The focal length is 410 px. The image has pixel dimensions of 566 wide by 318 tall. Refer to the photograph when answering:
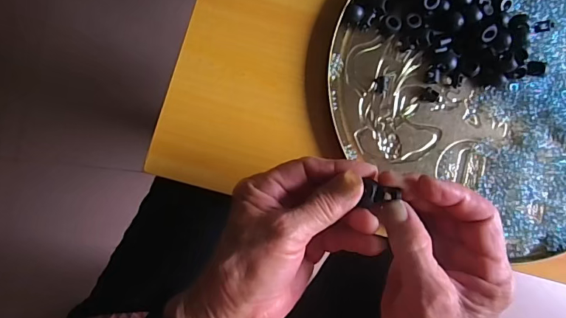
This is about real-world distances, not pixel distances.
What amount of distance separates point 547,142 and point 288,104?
233 millimetres

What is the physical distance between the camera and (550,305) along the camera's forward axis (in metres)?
0.918

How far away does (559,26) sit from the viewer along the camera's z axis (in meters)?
0.367

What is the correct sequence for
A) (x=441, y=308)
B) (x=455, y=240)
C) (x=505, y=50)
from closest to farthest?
(x=441, y=308) < (x=455, y=240) < (x=505, y=50)

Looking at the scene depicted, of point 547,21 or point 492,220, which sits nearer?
point 492,220

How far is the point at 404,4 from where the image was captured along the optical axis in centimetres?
35.2

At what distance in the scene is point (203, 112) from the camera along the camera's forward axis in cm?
34.8

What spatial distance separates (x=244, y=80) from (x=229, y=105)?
25 mm

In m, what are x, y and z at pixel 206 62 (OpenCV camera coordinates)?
(-0.065, -0.083, 0.347)

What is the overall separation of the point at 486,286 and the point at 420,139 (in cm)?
14.6

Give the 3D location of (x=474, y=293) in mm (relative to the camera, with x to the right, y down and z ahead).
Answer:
(112, 77, 246)

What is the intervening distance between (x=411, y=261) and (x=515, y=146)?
0.191m

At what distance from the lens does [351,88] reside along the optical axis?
1.163 ft

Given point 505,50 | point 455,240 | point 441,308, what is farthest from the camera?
point 505,50

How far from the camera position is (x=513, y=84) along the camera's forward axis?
1.176 feet

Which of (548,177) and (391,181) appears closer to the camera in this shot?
(391,181)

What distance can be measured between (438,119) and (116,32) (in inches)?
33.86

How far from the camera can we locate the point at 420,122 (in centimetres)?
36.1

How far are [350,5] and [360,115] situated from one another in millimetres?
95

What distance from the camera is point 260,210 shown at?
0.263 m

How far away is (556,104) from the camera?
36.1 centimetres

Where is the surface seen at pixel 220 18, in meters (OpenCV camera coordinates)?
(-0.055, -0.122, 0.348)

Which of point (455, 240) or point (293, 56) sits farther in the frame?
point (293, 56)
